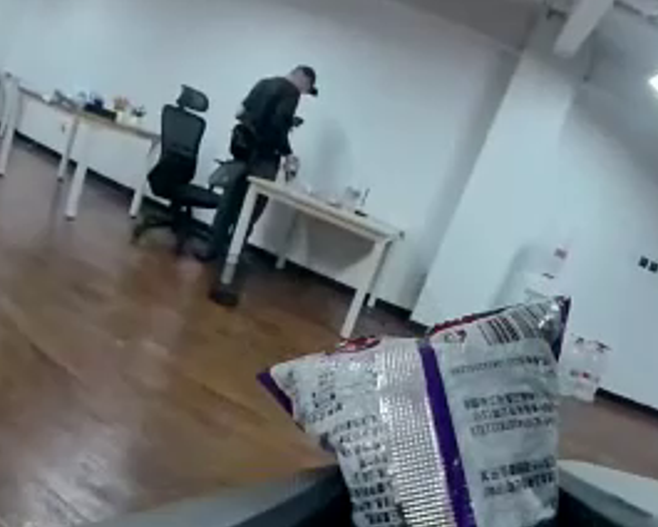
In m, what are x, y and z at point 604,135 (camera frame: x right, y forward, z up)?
(2.234, 2.496, 1.129)

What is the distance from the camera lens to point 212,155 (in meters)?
3.498

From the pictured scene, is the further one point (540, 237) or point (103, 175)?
point (103, 175)

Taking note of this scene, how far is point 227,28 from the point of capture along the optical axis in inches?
131.56

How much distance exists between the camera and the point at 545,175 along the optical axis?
2570mm

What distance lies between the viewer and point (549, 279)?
243.3 cm

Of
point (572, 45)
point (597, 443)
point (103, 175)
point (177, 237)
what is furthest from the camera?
point (103, 175)

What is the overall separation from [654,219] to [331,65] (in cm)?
315.0

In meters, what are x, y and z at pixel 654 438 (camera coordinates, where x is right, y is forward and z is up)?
(2.439, 2.034, -1.424)

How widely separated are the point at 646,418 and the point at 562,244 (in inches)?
73.63

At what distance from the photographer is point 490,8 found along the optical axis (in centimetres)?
262.0

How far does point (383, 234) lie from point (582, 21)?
199.9cm

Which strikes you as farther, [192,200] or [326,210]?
[192,200]

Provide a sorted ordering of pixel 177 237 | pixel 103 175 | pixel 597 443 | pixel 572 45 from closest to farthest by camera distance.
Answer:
1. pixel 597 443
2. pixel 572 45
3. pixel 177 237
4. pixel 103 175

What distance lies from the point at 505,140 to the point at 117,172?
378.1 cm

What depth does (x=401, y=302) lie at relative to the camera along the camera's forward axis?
10.450ft

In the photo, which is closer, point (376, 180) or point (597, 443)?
point (597, 443)

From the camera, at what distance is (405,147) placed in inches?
117.99

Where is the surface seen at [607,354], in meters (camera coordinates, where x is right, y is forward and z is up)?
(2.295, 2.535, -0.791)

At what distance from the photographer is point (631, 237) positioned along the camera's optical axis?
8.284ft

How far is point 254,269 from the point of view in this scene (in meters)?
3.097

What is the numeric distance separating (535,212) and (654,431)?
7.087 feet

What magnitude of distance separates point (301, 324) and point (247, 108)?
153.9 cm
